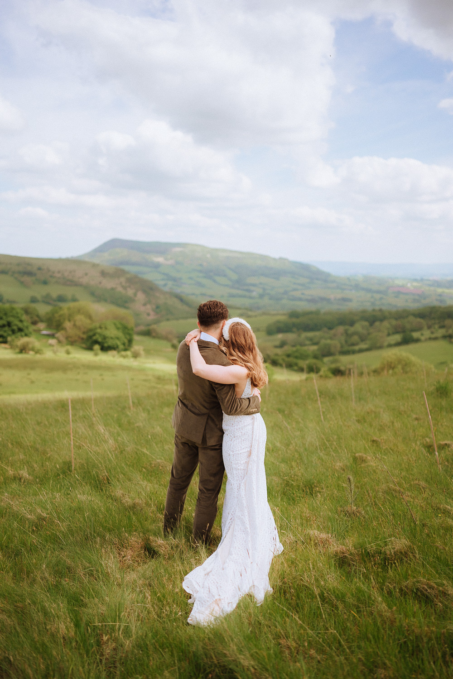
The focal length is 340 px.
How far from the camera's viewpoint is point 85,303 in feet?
243

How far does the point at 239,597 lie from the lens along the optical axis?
9.02 ft

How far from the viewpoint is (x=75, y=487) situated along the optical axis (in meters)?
4.96

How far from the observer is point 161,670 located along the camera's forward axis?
2.12 metres

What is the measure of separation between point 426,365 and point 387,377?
39.8 ft

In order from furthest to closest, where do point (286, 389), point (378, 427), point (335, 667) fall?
1. point (286, 389)
2. point (378, 427)
3. point (335, 667)

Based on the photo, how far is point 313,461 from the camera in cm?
536

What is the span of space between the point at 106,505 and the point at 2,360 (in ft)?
107

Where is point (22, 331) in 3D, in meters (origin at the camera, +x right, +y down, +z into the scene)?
(-28.50, -1.11, 47.22)

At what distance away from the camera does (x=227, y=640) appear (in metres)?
2.19

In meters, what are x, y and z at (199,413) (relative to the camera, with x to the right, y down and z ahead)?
(-0.27, 0.74, 3.39)

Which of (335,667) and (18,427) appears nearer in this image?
(335,667)

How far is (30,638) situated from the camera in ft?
7.64

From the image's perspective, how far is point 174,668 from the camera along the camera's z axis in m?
2.09

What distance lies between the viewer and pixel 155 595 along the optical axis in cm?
272

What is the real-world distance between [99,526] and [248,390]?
245 cm

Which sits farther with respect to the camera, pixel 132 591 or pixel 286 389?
pixel 286 389

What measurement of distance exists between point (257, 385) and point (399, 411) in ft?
21.3

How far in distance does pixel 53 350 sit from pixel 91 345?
12.5 meters

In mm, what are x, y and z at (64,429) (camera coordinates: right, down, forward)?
(-3663, 2038, 7609)

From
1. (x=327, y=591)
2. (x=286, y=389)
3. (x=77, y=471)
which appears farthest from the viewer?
(x=286, y=389)

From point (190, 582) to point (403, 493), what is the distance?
276 centimetres

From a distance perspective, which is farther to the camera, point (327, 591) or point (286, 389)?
point (286, 389)
